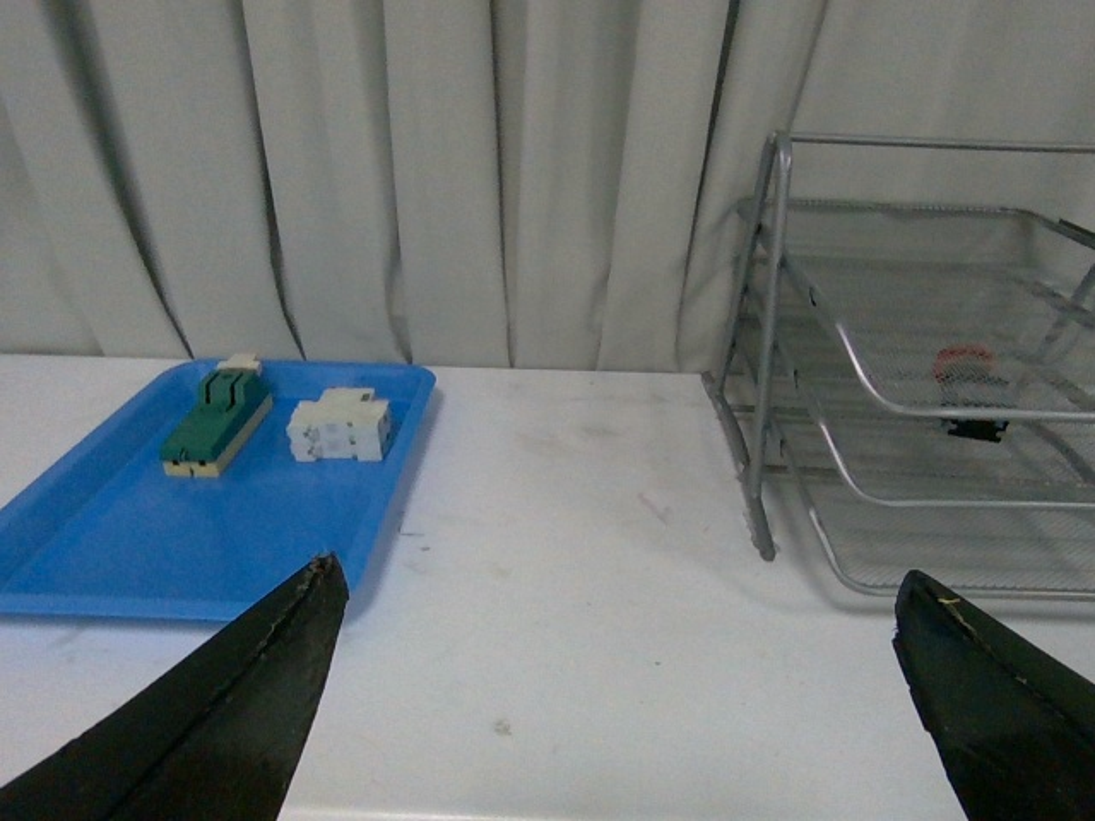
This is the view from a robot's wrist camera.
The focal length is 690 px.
The width across the white component works out to 3 inches.
The green-and-cream block has a depth from the camera of 23 inches.
